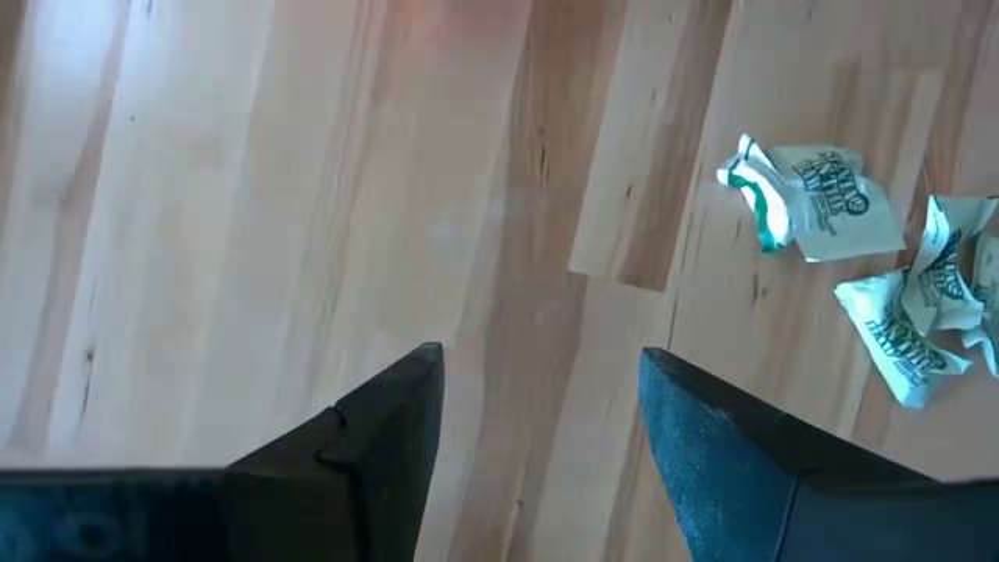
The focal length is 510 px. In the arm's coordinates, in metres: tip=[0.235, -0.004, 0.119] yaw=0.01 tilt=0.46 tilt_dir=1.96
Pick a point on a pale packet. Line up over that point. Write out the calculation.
Pale packet: pixel (942, 305)
Going straight down, the gripper lands at: (576, 348)
Gap right in the image ≈ 0.142 m
Gap up in the image ≈ 0.017 m
Image right, in the arm's axes = (cos(yaw), sin(yaw)) = (cos(0.01), sin(0.01)) = (1.000, 0.010)
Image up, in the arm's axes = (-sin(yaw), cos(yaw)) = (-0.010, 1.000)
Move = gap right × image right + gap up × image up = 0.142 × (1.000, 0.010) + 0.017 × (-0.010, 1.000) = (0.142, 0.018) m
Goal = tip + move = (0.235, -0.004) + (0.142, 0.018) = (0.377, 0.014) m
Length of the move = √(0.142² + 0.018²) = 0.143 m
Lined up before the move (within 0.02 m)? 0.143 ≥ 0.02, so no
